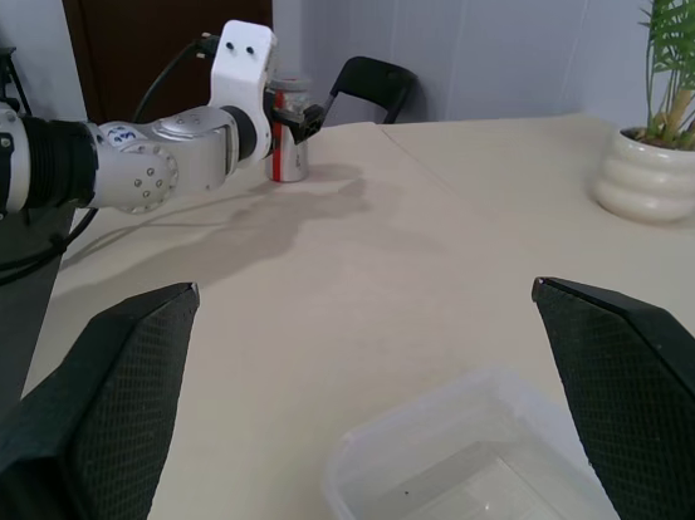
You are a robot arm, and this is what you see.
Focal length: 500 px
At what distance from the camera does point column 166, row 156 appear? 14 inches
At what distance from the camera does point column 362, row 479 appear? 10 inches
At what distance from the camera does point column 246, row 93 appear? 17 inches
At what distance from the camera does point column 460, row 499 appear? 10 inches
